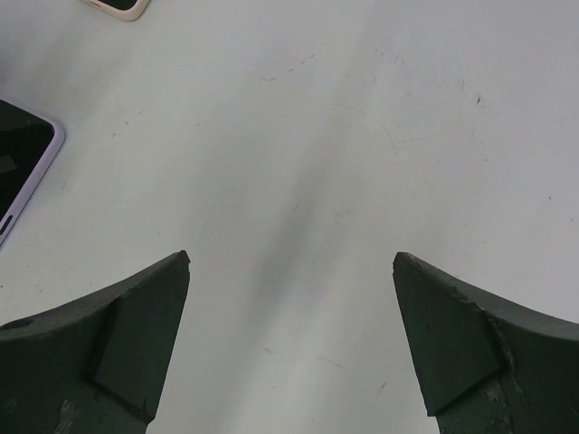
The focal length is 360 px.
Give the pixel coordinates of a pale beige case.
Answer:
(118, 7)

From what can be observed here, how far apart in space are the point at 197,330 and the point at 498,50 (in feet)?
1.299

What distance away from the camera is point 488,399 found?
0.078 meters

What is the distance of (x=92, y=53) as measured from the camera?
331mm

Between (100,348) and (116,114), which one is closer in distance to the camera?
(100,348)

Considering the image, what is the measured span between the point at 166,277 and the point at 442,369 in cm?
9.4

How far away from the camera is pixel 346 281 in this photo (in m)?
0.314

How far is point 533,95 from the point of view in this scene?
0.349m

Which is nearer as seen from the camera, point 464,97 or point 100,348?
point 100,348

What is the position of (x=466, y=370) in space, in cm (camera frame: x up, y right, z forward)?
(-3.8, 4.3, 8.8)

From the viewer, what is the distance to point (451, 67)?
34.8cm

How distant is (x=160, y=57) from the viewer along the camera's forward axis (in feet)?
1.094

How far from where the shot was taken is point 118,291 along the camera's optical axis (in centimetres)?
10.0

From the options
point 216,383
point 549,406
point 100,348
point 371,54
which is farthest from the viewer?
point 371,54

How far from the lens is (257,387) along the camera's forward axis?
29.9cm

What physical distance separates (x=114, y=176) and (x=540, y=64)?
1.408 feet

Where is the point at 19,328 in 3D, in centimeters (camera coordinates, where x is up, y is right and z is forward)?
(-2.3, -5.7, 7.3)

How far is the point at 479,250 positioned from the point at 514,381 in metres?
0.287

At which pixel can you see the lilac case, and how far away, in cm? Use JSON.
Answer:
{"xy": [22, 159], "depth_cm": 30.5}
